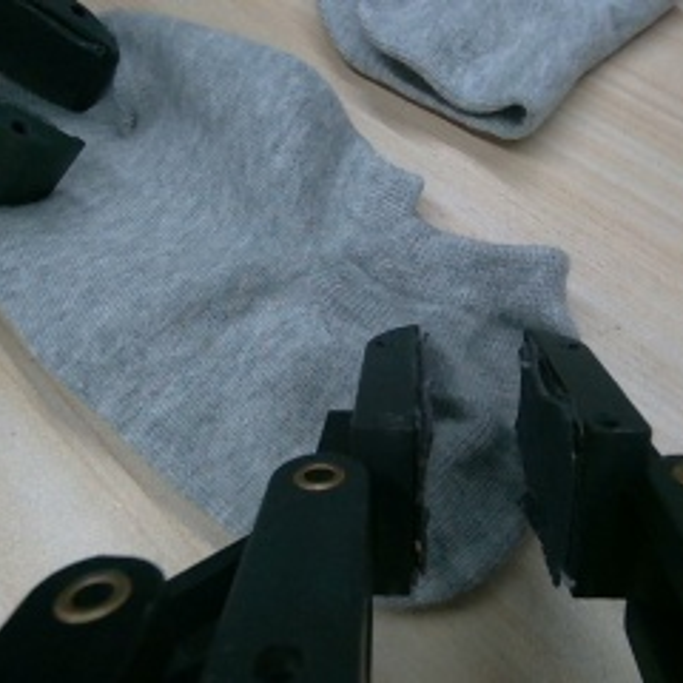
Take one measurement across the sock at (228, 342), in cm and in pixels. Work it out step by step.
True span ≈ 7.2 cm
Edges: (146, 455), (370, 150)
Span in pixels = sqrt((370 - 146)^2 + (455 - 150)^2) = 378 px
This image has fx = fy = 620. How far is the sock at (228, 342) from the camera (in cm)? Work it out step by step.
Distance from the camera = focal length * true span / span in pixels = 620 * 7.2 / 378 = 11.8 cm
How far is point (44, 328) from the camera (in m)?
0.102
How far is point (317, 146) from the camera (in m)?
0.119
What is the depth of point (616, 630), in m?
0.099
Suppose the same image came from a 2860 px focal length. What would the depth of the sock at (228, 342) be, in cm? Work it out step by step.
Distance from the camera = focal length * true span / span in pixels = 2860 * 7.2 / 378 = 54.5 cm
